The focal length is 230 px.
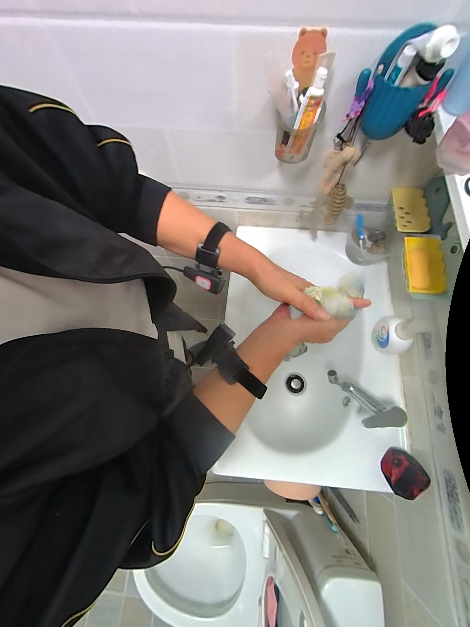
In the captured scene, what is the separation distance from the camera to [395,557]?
0.609 m

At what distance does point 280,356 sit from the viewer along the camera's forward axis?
333 millimetres

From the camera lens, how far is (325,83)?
0.383m

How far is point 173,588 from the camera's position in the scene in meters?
0.866

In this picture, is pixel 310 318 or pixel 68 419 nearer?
pixel 68 419

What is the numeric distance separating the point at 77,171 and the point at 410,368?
757 mm

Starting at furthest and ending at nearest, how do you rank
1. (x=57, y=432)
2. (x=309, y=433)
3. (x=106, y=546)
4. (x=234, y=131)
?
(x=309, y=433) → (x=234, y=131) → (x=106, y=546) → (x=57, y=432)

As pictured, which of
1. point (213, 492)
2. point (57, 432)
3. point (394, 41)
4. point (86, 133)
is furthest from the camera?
point (213, 492)

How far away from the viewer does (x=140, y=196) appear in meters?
0.337

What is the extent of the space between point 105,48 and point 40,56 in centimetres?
12.8

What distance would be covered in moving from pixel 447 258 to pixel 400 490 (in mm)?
515

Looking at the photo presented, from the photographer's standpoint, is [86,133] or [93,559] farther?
[86,133]

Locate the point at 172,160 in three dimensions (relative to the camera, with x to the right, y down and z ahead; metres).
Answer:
(-0.154, -0.379, 0.578)

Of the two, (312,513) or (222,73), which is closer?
(222,73)

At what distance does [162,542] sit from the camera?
0.246m

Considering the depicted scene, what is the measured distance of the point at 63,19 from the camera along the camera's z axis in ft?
1.204

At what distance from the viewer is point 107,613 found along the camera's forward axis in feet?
3.661

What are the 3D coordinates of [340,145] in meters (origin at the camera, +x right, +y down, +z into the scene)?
(0.226, -0.359, 0.501)

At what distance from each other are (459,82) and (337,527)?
113.2cm

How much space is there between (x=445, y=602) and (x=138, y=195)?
0.919 metres

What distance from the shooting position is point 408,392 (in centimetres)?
58.5

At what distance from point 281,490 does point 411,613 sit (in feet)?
1.118

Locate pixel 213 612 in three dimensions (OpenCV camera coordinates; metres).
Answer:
(-0.075, 1.040, 0.813)
